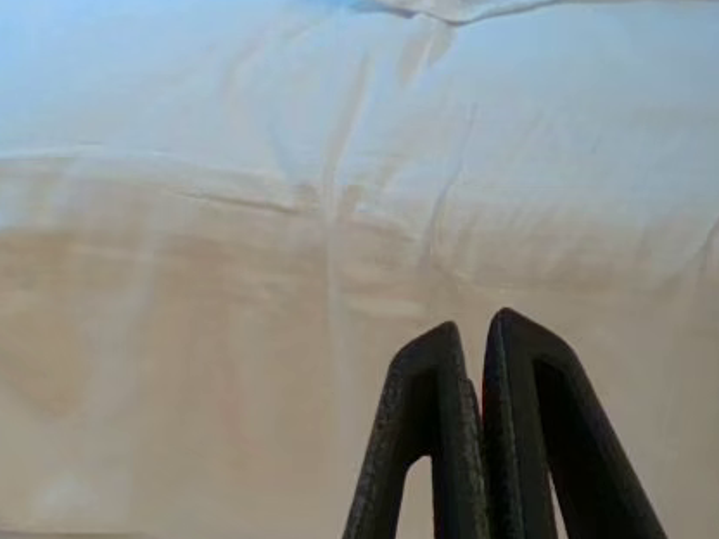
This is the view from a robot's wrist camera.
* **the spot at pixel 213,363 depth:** 52.1 cm
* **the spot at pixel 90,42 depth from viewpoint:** 54.7 cm
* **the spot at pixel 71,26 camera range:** 55.9 cm
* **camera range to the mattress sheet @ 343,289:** 48.5 cm
